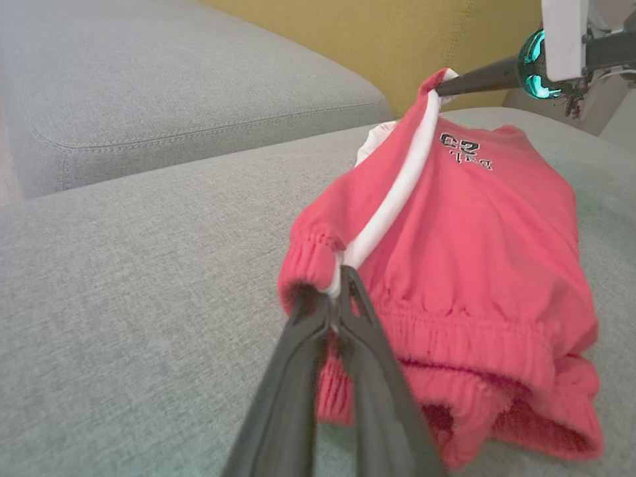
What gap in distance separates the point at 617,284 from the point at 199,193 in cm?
28.5

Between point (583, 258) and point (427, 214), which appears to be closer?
point (427, 214)

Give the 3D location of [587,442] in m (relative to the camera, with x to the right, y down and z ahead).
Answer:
(0.100, 0.075, 0.107)

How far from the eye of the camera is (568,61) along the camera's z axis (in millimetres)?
199

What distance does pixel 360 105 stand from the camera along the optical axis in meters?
0.55

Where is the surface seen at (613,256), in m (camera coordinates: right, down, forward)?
(0.213, 0.012, 0.217)

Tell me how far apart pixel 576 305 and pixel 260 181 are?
0.20 metres

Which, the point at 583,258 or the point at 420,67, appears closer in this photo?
the point at 583,258

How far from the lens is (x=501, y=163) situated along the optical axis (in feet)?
0.82

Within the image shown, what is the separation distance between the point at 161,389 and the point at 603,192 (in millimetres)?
397

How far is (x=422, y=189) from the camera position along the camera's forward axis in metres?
0.18

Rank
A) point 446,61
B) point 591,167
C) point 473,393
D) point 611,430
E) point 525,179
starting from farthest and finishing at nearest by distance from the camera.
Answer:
1. point 446,61
2. point 591,167
3. point 525,179
4. point 611,430
5. point 473,393

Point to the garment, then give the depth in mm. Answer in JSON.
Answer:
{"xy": [478, 252], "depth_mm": 143}

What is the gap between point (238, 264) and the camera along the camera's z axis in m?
0.17

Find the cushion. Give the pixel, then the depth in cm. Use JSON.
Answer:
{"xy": [75, 298], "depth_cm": 15.1}

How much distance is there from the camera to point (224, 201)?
8.67 inches

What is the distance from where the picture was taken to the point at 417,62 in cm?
59.1

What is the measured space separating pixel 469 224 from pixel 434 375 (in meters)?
0.09

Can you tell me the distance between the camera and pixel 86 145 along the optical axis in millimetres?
348
